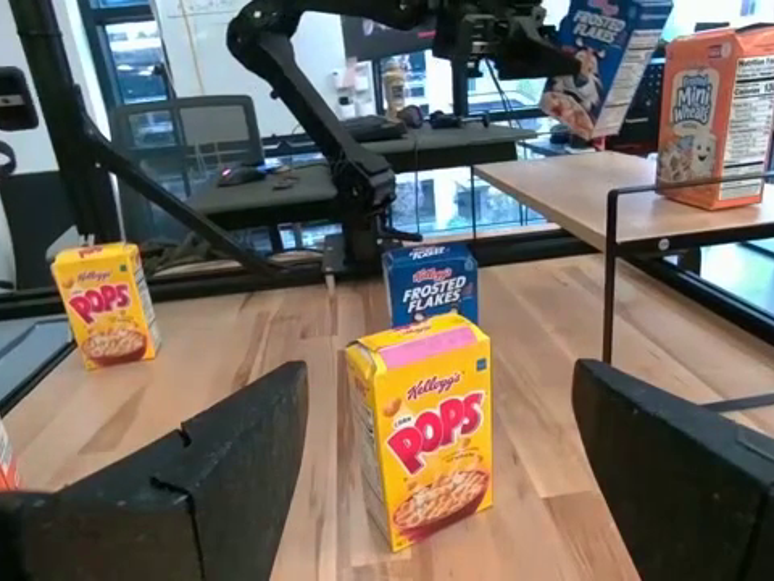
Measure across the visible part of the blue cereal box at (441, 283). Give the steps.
True size ≈ 7.6 cm
Edge pixels: (385, 287), (475, 282)
Size in pixels = √((475 − 385)² + (287 − 282)²) = 90 px
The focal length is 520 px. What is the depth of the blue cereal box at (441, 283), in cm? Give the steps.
Distance = focal length × true size ÷ size in pixels = 520 × 7.6 ÷ 90 = 43.9 cm
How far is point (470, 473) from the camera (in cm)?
31.3
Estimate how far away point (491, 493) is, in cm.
32.8
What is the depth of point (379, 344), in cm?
27.7
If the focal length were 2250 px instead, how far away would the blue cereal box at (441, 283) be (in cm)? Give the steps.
Distance = focal length × true size ÷ size in pixels = 2250 × 7.6 ÷ 90 = 190.0 cm
